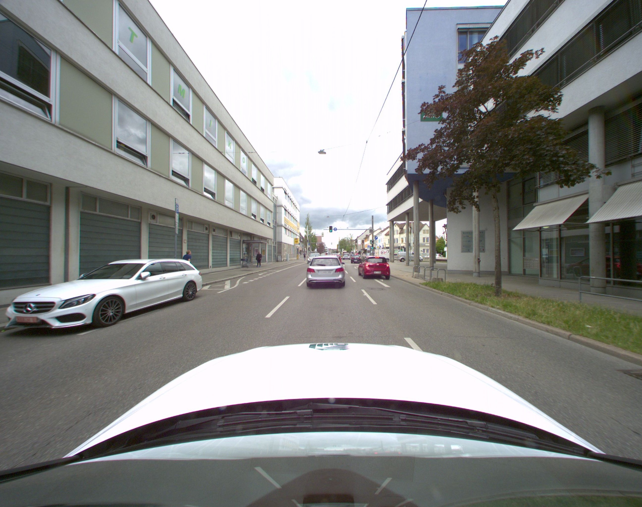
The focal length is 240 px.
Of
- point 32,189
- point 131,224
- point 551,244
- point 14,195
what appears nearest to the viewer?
point 14,195

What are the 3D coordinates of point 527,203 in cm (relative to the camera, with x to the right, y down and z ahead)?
(1364, -325, 1619)

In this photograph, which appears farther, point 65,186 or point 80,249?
point 80,249

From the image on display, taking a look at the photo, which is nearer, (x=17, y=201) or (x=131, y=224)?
(x=17, y=201)

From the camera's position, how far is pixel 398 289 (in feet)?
34.8

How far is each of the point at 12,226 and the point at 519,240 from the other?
26176 mm

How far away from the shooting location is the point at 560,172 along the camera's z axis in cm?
672

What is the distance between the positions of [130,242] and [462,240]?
21754 millimetres

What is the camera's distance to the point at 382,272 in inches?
576

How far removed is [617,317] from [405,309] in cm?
422

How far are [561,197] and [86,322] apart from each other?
1718 cm

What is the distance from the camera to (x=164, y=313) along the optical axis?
258 inches

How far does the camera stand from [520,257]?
17976mm

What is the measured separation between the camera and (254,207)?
29.1 meters

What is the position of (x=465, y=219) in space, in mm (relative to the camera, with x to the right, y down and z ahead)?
(11234, -2574, 19243)

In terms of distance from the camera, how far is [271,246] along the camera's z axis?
39.3 m

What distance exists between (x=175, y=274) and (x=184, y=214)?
790 cm

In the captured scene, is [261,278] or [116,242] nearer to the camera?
[116,242]

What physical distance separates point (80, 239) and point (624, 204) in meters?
19.3

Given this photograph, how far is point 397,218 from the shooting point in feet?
122

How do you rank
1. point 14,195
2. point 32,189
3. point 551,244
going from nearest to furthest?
point 14,195 < point 32,189 < point 551,244

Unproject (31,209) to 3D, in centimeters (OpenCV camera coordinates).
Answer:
(-935, -134, 763)

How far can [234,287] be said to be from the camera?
11447mm
